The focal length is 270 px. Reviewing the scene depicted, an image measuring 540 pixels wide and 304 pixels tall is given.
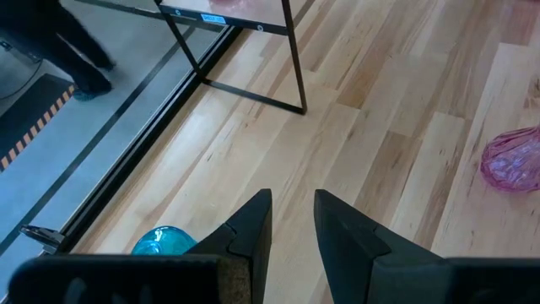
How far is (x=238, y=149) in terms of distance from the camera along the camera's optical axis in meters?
0.398

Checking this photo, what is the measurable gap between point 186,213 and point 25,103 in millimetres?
2526

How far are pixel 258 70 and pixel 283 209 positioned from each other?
0.820 feet

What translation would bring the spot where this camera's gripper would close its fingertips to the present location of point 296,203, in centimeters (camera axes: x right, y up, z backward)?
(2.1, -4.1, -23.0)

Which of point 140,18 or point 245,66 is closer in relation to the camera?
point 245,66

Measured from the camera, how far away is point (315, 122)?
1.278ft

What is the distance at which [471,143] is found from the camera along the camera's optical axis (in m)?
0.323

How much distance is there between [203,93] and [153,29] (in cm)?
214.3

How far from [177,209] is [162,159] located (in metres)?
0.093

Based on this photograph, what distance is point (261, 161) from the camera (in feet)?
1.244

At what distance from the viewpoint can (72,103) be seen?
1984 mm

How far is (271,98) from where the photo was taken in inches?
16.87

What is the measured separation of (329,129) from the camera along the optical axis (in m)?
0.379

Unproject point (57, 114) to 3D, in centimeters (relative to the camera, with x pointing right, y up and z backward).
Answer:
(-155.1, 28.9, -196.0)

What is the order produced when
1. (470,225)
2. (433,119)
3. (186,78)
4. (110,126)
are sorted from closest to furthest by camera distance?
(470,225) < (433,119) < (186,78) < (110,126)

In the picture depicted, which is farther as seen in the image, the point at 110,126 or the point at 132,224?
the point at 110,126

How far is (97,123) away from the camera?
1.812 metres

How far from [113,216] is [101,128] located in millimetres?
1665

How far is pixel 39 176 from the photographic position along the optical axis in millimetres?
1698

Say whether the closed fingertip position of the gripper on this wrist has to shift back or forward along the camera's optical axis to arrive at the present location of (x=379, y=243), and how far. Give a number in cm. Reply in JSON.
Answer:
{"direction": "back", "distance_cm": 4.6}

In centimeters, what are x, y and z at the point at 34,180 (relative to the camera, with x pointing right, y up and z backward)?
(-148.9, -16.3, -169.4)

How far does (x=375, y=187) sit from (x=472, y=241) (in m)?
0.107

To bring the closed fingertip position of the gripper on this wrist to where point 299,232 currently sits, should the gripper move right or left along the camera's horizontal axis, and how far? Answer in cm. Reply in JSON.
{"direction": "right", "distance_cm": 2.3}

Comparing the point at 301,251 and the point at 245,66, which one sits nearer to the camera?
the point at 301,251

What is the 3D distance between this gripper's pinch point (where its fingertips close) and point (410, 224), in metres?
0.242

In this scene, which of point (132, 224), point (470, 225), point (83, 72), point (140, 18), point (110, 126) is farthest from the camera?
point (140, 18)

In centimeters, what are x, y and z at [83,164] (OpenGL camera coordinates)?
(-115.6, -6.1, -165.9)
